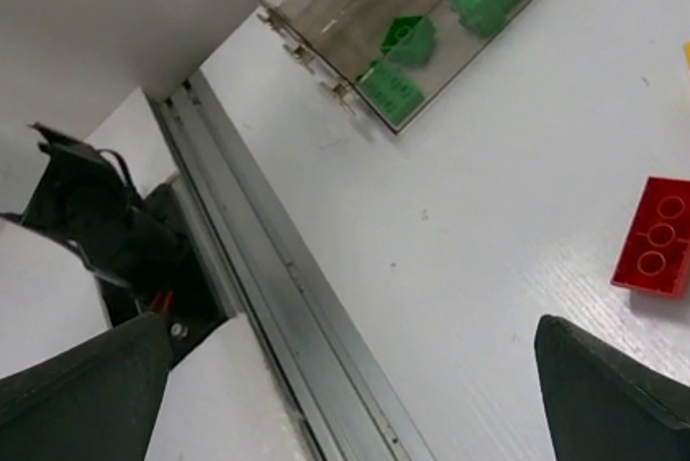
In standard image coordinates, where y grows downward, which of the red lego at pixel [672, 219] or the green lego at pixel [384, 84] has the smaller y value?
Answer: The green lego
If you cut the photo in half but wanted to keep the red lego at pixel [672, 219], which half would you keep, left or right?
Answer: Right
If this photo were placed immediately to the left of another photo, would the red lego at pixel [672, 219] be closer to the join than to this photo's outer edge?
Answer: Yes
